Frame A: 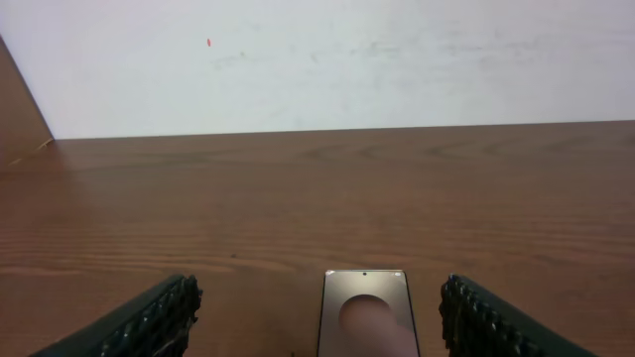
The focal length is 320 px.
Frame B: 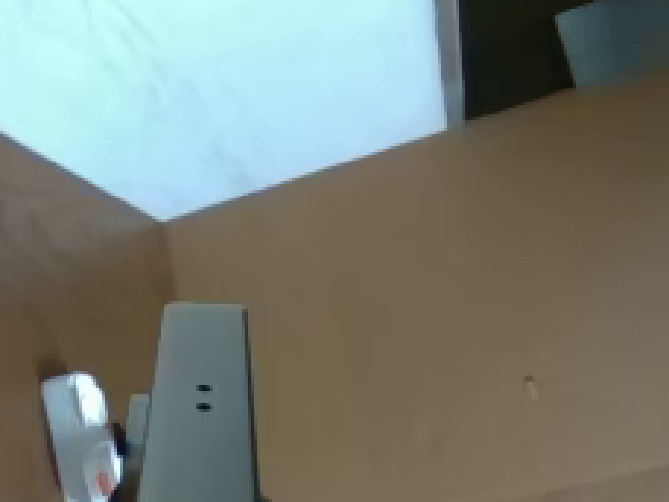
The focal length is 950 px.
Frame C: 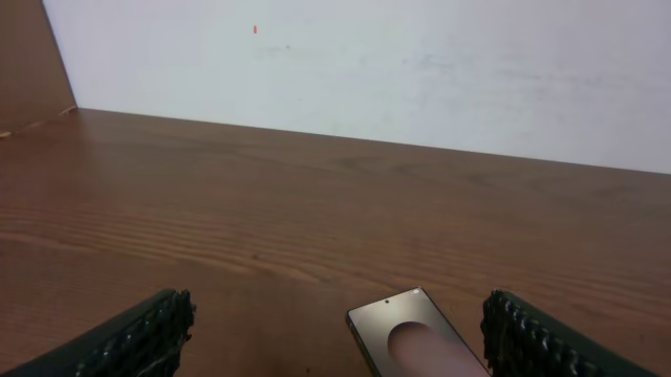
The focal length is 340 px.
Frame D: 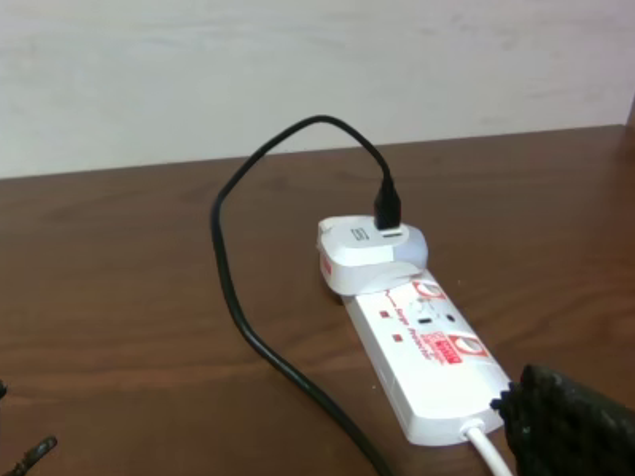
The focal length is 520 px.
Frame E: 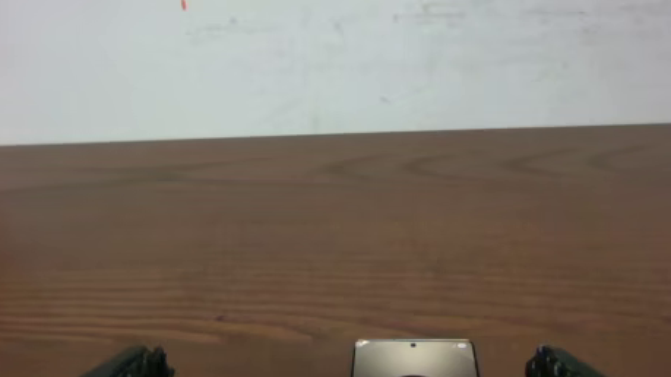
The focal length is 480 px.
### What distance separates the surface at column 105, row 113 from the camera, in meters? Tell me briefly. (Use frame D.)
Approximately 0.554 m.

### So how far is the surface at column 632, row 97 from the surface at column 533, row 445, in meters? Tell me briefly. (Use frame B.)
About 0.377 m, straight-line.

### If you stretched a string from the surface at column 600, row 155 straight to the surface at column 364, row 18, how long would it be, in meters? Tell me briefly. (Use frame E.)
Close to 0.310 m.

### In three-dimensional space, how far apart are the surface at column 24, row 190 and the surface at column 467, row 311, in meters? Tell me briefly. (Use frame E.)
Roughly 0.490 m.

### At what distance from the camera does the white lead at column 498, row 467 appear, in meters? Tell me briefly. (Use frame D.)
Roughly 0.267 m.

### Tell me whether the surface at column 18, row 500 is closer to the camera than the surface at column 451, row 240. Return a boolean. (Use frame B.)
True

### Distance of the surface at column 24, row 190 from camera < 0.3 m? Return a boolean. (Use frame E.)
False

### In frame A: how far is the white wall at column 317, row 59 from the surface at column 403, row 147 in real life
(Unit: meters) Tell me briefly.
Roughly 0.208 m in a straight line.

